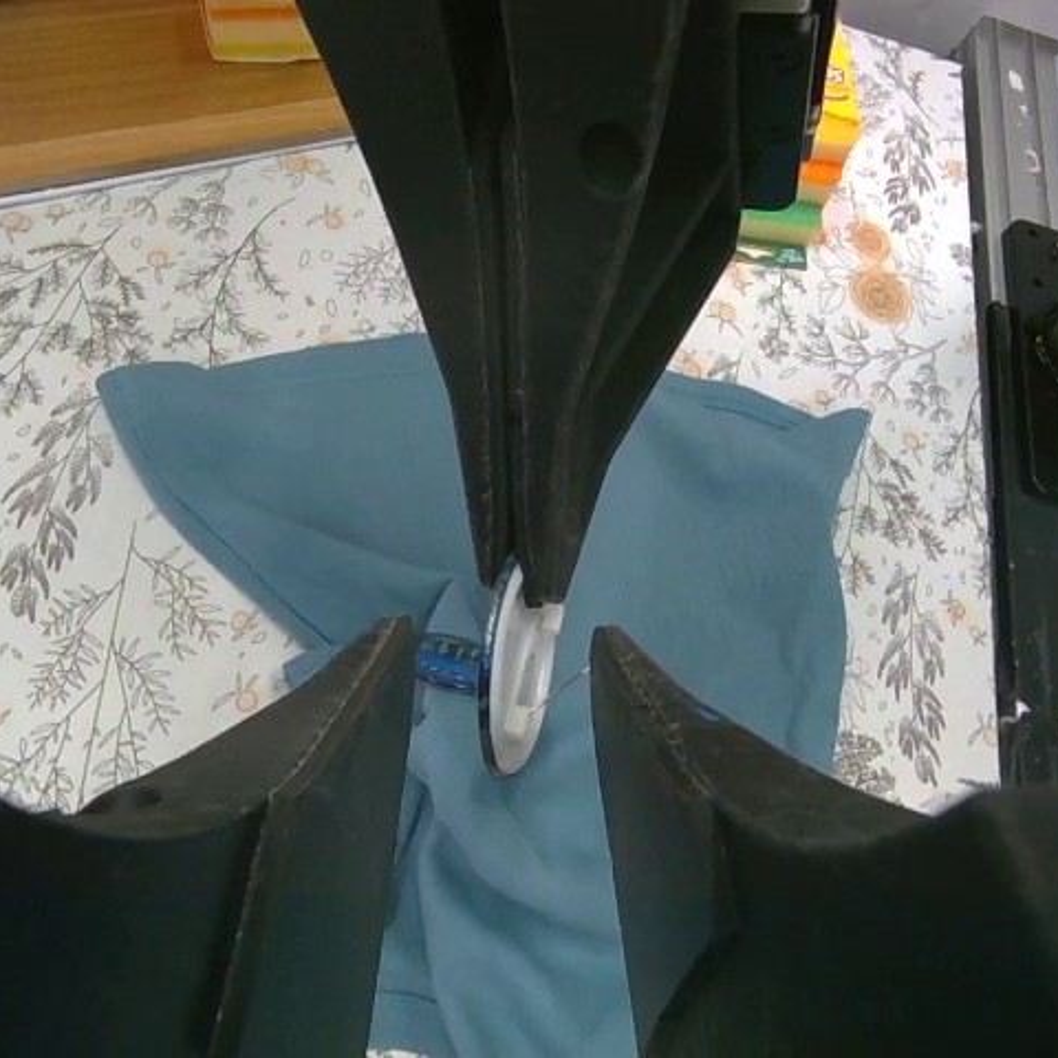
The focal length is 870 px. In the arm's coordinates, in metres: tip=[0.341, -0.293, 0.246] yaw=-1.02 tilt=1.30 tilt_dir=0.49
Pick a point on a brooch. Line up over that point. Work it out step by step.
Brooch: pixel (525, 662)
Where the gripper would land: (499, 641)
Error right in the picture ≈ 0.006 m
Error up in the picture ≈ -0.002 m
Picture right, in the arm's axes = (cos(yaw), sin(yaw)) = (cos(-1.02), sin(-1.02)) = (0.523, -0.852)
Picture up, in the arm's axes = (-sin(yaw), cos(yaw)) = (0.852, 0.523)
Move = error right × picture right + error up × picture up = 0.006 × (0.523, -0.852) + (-0.002) × (0.852, 0.523) = (0.001, -0.006) m
New position = tip + move = (0.341, -0.293) + (0.001, -0.006) = (0.342, -0.299) m
Length of the move = √(0.001² + (-0.006)²) = 0.006 m
Already lined up (within 0.02 m)? 0.006 < 0.02, so yes
